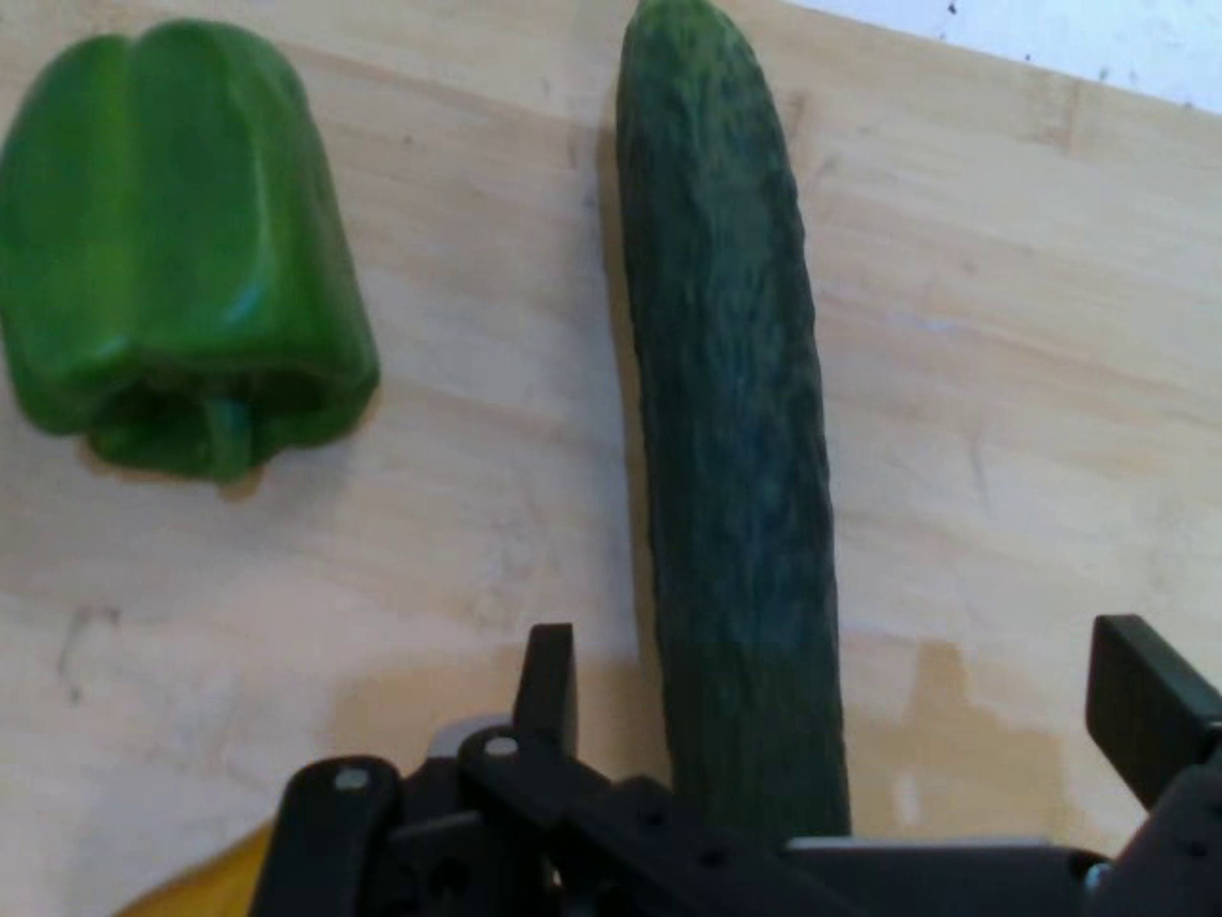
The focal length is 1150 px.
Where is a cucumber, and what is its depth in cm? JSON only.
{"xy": [736, 459], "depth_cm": 22.8}
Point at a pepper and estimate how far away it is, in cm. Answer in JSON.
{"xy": [170, 249], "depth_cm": 21.8}
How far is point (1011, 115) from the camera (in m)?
0.290
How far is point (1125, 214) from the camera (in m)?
0.284
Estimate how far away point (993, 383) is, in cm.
27.6
